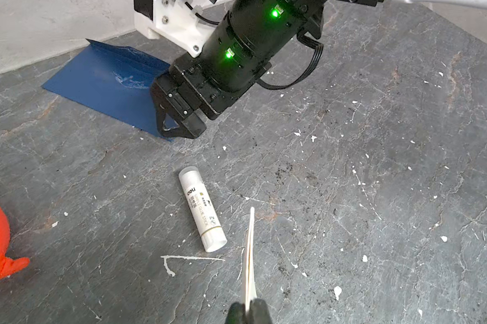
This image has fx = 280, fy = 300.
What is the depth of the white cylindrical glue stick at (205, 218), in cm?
31.9
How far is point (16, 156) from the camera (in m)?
0.355
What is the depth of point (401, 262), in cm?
32.9
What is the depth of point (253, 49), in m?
0.246
